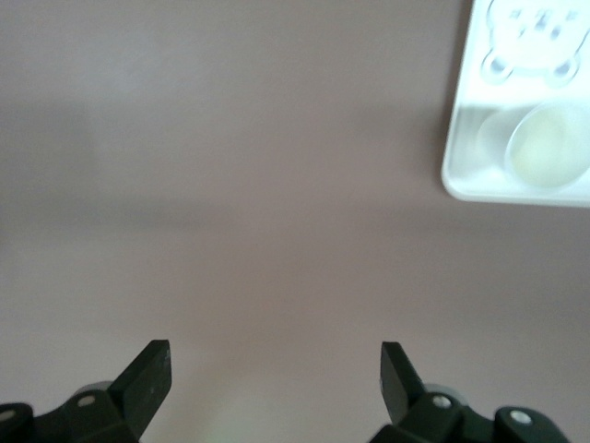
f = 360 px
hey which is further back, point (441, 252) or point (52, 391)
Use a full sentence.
Comparing how far point (441, 252) and point (52, 391) are from the camera, the farther is point (52, 391).
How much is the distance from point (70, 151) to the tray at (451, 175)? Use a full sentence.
The tray at (451, 175) lies at a distance from point (70, 151) of about 41.6 centimetres.
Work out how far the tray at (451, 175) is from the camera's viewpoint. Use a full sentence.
The distance from the camera to the tray at (451, 175) is 38.0 centimetres.
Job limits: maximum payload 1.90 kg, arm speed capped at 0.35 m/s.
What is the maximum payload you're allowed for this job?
1.90 kg
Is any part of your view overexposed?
Yes, the upper right of the view is very bright and washed out.
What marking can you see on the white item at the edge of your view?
It has a cartoon animal that looks like a bear, with a face and rounded paws.
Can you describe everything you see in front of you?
Two black gripper fingers reach in from the bottom corners over a plain, pale greyish-pink surface. In the upper right, partly cut off by the edge of the view, is a white tray with a cartoon animal design and a pale round cup-like object on it. The rest of the surface is empty.
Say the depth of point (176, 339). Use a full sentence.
Point (176, 339) appears at a camera distance of 47.5 centimetres.
